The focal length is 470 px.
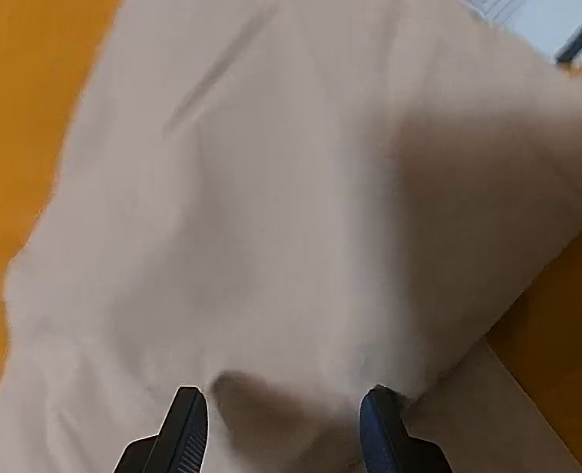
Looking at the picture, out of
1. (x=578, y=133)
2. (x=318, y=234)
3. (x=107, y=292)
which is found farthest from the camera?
(x=107, y=292)

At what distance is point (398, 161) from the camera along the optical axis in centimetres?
10.9

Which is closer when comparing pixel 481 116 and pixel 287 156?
pixel 481 116

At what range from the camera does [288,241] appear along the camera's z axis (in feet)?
0.407

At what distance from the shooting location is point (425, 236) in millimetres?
108

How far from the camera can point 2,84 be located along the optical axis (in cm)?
16.4

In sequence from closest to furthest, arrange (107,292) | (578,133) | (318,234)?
1. (578,133)
2. (318,234)
3. (107,292)

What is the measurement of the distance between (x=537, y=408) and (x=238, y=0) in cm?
13.8

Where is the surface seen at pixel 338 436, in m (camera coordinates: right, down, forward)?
(0.013, 0.052, 0.117)

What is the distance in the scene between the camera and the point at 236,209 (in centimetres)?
13.0

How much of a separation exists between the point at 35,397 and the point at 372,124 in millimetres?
160

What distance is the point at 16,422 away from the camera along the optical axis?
0.551 feet

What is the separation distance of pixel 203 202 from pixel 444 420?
0.088m

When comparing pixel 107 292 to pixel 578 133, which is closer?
pixel 578 133

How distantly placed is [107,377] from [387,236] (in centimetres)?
10.4

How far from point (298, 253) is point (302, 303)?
0.013m

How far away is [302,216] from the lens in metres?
0.121

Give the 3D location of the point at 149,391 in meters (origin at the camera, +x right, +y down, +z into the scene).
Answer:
(-0.045, 0.049, 0.141)

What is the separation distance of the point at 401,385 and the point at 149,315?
0.256 feet

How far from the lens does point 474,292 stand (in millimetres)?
106

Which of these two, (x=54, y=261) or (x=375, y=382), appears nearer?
(x=375, y=382)

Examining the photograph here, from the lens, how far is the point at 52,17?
0.156 meters

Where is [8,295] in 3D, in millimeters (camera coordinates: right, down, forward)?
(-113, 21, 164)
